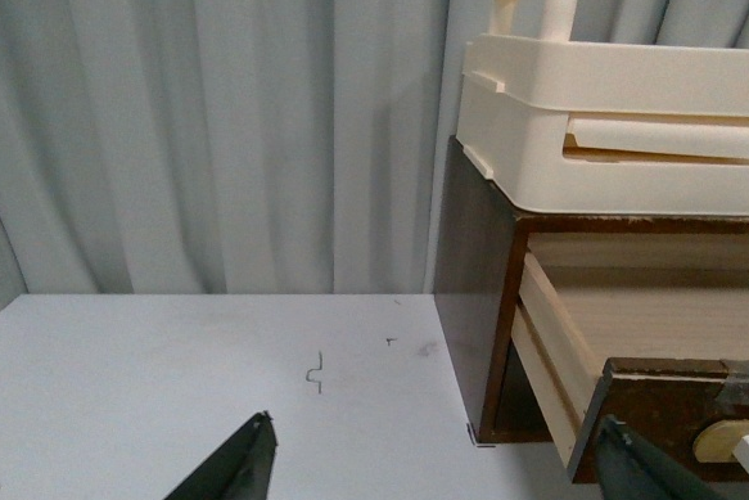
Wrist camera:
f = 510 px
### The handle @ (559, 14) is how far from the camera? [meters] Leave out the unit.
0.299

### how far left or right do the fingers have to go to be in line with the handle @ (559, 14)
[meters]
right: 0.099

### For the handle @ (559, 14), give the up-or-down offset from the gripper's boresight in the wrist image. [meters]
up: 0.071

